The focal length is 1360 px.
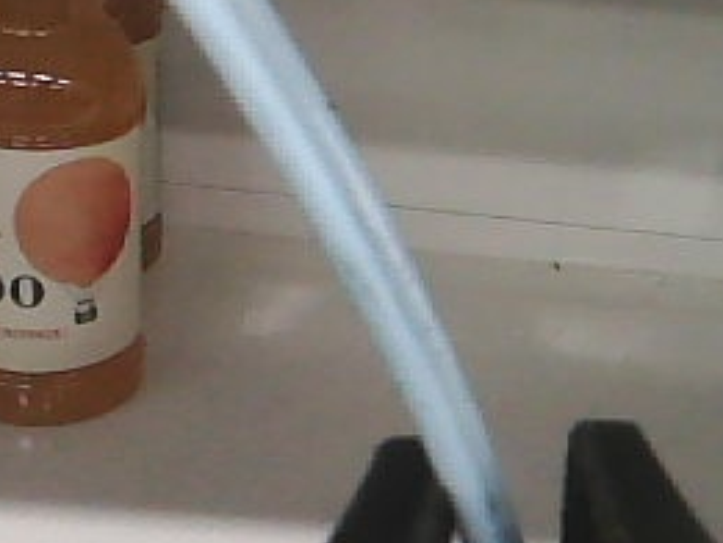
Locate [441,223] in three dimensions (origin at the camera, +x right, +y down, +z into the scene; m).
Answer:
(0.036, -0.022, 0.617)

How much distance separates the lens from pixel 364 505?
9.7 cm

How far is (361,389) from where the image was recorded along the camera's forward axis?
0.521 m

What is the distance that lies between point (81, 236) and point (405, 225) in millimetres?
195

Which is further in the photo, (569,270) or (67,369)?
(569,270)

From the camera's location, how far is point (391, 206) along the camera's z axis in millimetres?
608

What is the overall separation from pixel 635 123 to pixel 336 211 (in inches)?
19.70

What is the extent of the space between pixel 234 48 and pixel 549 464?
15.84 inches

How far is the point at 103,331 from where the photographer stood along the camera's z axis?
484 mm

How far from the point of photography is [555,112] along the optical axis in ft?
1.948

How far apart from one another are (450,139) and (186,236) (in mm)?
123

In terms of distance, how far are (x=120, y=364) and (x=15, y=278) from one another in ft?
0.177

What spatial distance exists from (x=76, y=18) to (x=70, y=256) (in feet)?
0.257

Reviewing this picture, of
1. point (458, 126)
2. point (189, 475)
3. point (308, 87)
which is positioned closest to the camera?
point (308, 87)

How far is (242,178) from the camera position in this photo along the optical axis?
612 mm

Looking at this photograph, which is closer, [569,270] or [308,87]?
[308,87]

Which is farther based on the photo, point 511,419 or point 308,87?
point 511,419

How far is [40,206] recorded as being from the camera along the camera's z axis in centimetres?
45.2

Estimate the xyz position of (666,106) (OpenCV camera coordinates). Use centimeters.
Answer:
(13.4, -7.3, 58.9)

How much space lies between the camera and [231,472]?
0.478m

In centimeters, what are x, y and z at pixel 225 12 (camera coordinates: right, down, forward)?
(-1.1, -2.0, 10.7)

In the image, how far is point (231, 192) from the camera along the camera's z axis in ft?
2.030

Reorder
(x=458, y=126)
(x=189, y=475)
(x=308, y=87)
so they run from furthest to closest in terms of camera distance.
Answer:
(x=458, y=126), (x=189, y=475), (x=308, y=87)
